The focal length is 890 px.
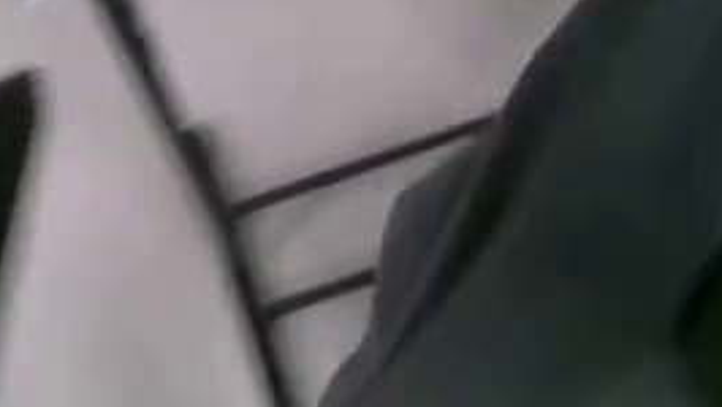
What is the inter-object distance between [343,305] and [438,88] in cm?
34.3

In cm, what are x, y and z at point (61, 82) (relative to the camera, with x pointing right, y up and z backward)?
(-44.1, 17.6, -123.8)

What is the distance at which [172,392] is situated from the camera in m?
1.088

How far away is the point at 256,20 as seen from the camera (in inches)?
51.08

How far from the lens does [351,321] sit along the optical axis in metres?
1.118

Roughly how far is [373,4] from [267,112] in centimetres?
23.8

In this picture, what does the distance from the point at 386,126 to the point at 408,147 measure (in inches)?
1.87

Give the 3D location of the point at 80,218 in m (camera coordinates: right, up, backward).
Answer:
(-0.385, -0.021, -1.172)

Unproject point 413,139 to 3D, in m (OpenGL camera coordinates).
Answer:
(0.067, 0.088, -1.217)

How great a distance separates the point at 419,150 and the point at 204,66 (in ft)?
1.109

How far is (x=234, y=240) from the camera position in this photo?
3.782 ft

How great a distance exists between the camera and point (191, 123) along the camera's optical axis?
1.224 meters

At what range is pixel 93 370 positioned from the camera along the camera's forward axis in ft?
3.594

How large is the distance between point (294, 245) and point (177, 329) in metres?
0.185

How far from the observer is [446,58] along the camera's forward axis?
127.3cm

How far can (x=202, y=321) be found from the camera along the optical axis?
1.121m

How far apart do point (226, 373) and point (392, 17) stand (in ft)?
1.854

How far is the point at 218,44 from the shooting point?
1.284m
